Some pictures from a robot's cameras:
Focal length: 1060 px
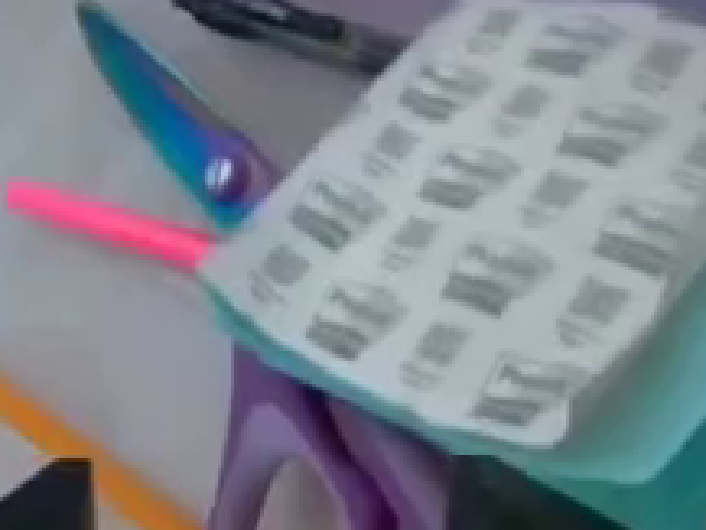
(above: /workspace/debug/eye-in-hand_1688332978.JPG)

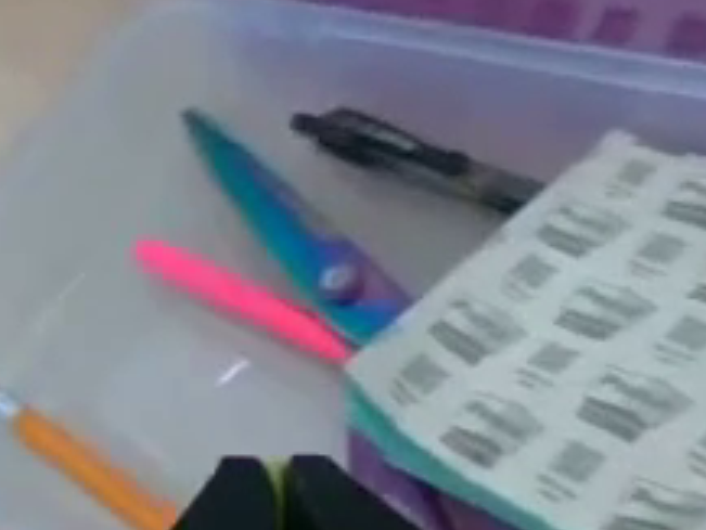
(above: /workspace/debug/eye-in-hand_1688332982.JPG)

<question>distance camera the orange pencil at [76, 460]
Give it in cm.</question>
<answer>approx. 22.9cm</answer>
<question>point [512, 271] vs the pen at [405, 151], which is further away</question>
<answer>the pen at [405, 151]</answer>
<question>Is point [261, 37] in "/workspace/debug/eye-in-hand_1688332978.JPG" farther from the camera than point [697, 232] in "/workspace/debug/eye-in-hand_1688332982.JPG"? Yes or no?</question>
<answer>yes</answer>
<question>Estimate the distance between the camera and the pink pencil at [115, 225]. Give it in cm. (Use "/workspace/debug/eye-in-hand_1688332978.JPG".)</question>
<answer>approx. 22.1cm</answer>
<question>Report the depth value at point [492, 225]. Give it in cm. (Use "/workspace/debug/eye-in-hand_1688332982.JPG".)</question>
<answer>approx. 22.7cm</answer>
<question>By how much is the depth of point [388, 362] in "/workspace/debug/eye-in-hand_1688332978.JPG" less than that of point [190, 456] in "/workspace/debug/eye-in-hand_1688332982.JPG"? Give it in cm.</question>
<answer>7.7cm</answer>
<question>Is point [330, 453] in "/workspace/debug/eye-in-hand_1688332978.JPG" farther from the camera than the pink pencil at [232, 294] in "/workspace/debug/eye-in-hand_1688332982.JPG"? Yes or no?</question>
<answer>no</answer>
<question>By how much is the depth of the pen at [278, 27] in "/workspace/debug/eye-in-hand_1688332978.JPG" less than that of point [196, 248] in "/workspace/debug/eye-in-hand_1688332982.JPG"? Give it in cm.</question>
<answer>3.4cm</answer>
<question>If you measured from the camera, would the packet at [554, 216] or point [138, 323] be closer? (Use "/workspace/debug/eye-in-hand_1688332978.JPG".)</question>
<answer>the packet at [554, 216]</answer>
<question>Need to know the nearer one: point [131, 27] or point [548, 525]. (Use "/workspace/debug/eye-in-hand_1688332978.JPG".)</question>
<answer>point [548, 525]</answer>
